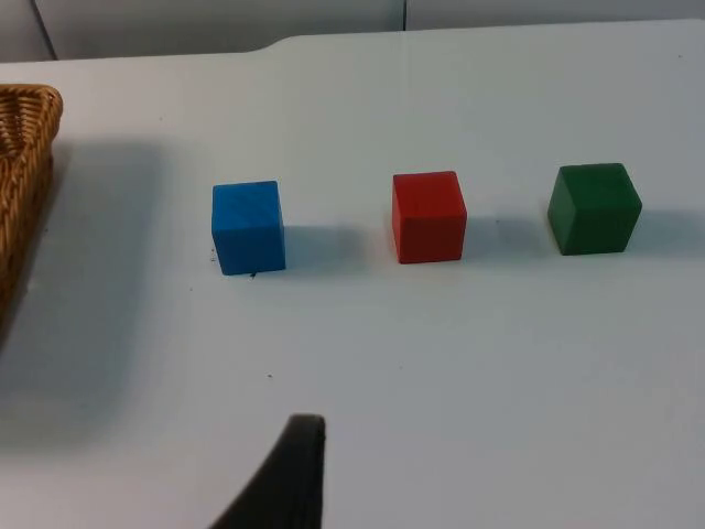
the green cube at column 595, row 208_width - 7.4 cm
object width the blue cube at column 248, row 226 - 4.9 cm
the red cube at column 429, row 216 depth value - 47.2 cm
